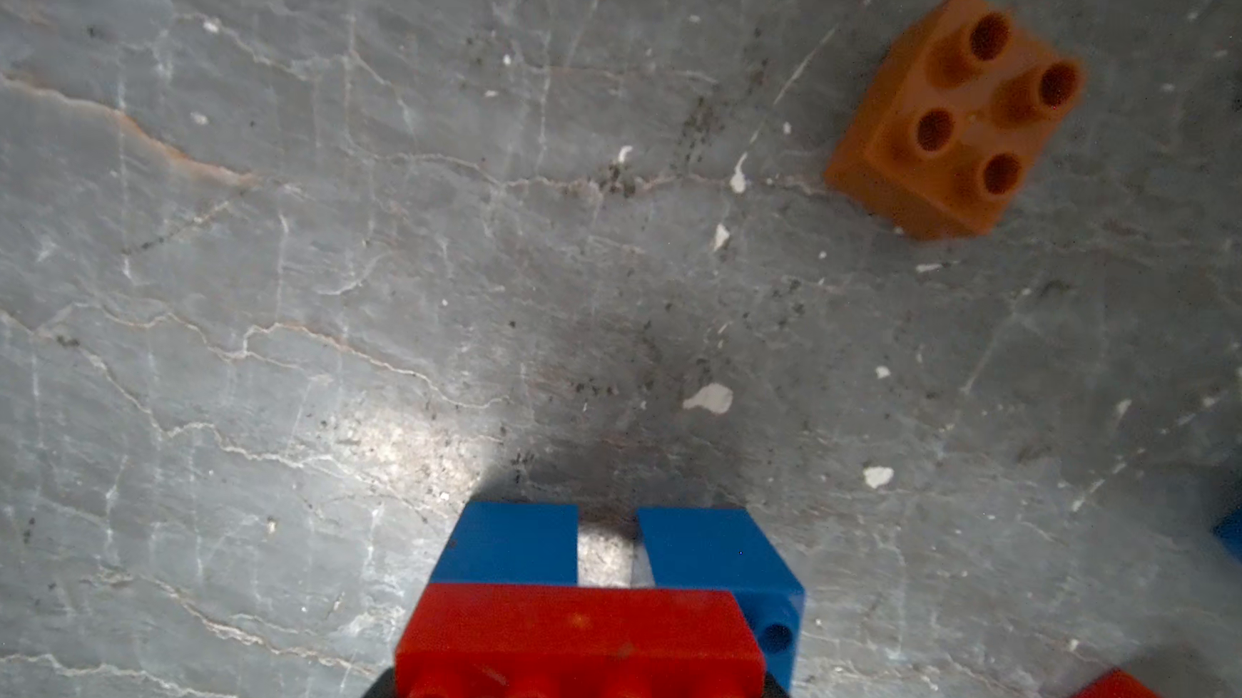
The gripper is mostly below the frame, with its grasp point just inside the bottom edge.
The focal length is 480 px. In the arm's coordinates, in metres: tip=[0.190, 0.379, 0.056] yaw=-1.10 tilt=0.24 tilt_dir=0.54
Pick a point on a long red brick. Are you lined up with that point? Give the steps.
Long red brick: at (576, 635)
Where the gripper would land: (584, 692)
Error right in the image ≈ -0.001 m
Error up in the image ≈ 0.017 m
Image right, in the arm's axes = (cos(yaw), sin(yaw)) = (cos(-1.10), sin(-1.10)) = (0.454, -0.891)
Image up, in the arm's axes = (-sin(yaw), cos(yaw)) = (0.891, 0.454)
Move = error right × image right + error up × image up = -0.001 × (0.454, -0.891) + 0.017 × (0.891, 0.454) = (0.015, 0.009) m
New position = tip + move = (0.190, 0.379) + (0.015, 0.009) = (0.205, 0.388) m
Distance to move = √(0.015² + 0.009²) = 0.017 m
Lined up (within 0.02 m)? 0.017 < 0.02, so yes
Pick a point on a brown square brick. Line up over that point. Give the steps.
Brown square brick: at (959, 115)
Where the gripper would land: (584, 692)
Error right in the image ≈ 0.072 m
Error up in the image ≈ 0.104 m
Image right, in the arm's axes = (cos(yaw), sin(yaw)) = (cos(-1.10), sin(-1.10)) = (0.454, -0.891)
Image up, in the arm's axes = (-sin(yaw), cos(yaw)) = (0.891, 0.454)
Move = error right × image right + error up × image up = 0.072 × (0.454, -0.891) + 0.104 × (0.891, 0.454) = (0.125, -0.017) m
New position = tip + move = (0.190, 0.379) + (0.125, -0.017) = (0.315, 0.362) m
Distance to move = √(0.125² + (-0.017)²) = 0.126 m
Already lined up (within 0.02 m)? 0.126 ≥ 0.02, so no
